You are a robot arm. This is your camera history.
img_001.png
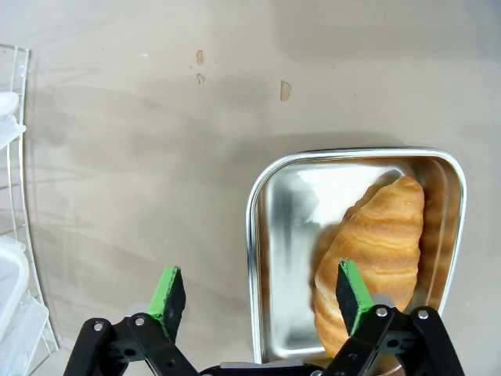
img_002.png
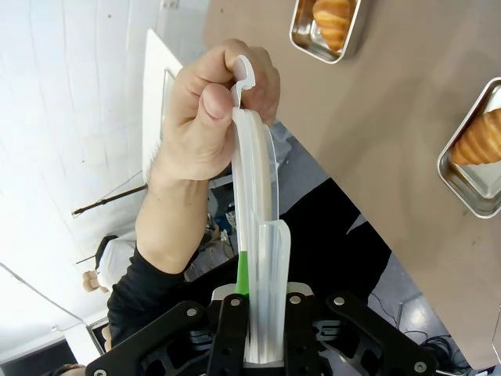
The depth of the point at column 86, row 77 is 1.353 metres.
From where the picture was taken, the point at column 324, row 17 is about 0.413 metres away.
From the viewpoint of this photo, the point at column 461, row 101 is 0.332 metres away.
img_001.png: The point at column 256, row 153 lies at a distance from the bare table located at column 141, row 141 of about 0.077 metres.
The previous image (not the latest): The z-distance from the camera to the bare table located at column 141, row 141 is 0.179 metres.
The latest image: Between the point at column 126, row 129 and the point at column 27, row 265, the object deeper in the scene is the point at column 27, row 265.
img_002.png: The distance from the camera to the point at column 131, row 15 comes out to 1.235 metres.
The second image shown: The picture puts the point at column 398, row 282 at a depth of 1.545 metres.
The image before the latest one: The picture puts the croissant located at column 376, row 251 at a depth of 0.158 metres.
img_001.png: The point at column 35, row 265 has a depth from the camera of 0.202 metres.
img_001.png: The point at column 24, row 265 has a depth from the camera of 0.149 metres.
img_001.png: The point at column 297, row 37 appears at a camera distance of 0.163 metres.
